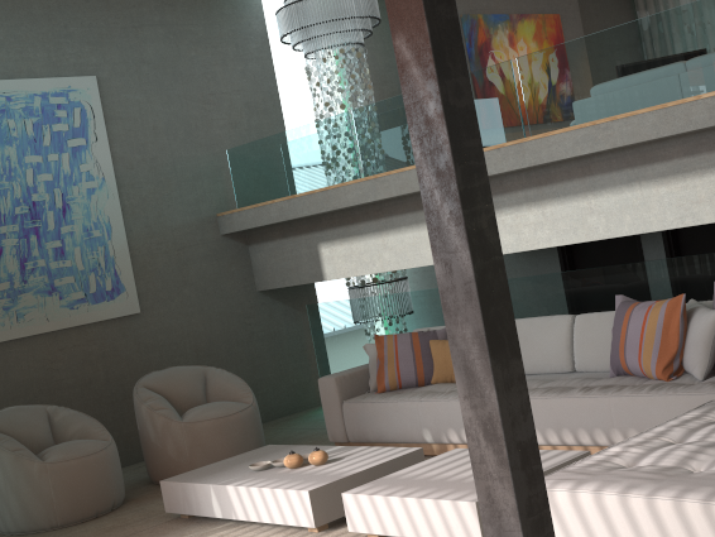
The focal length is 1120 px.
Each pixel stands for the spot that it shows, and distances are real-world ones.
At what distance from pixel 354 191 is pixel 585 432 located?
312cm

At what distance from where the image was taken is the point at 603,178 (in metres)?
7.53

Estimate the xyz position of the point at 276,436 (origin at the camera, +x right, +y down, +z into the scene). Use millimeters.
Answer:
(-689, 1414, 9392)

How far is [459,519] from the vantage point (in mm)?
5146

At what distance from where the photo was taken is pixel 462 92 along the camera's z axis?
2.74 meters

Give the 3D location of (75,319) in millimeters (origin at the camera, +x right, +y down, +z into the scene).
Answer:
(-2304, 412, 9013)

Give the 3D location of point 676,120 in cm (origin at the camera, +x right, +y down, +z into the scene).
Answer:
(190, -88, 676)

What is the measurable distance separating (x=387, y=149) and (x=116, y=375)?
2934mm

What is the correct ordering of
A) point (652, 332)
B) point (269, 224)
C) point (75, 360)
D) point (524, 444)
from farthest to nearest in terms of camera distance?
point (269, 224)
point (75, 360)
point (652, 332)
point (524, 444)

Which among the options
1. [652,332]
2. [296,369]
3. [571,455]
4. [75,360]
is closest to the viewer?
[571,455]

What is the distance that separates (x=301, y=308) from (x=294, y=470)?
4.27m

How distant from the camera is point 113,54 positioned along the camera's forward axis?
9564 millimetres

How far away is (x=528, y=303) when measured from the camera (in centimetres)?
877

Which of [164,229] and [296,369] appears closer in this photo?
[164,229]

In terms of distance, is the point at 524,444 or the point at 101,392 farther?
the point at 101,392

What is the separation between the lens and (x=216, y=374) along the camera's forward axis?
870cm

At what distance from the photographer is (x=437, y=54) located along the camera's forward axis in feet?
8.84

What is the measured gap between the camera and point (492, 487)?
9.06 feet

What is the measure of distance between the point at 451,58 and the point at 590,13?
41.0ft

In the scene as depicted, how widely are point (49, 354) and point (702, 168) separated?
202 inches

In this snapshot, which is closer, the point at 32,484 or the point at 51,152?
the point at 32,484

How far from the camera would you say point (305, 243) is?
9776 mm

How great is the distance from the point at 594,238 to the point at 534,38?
225 inches
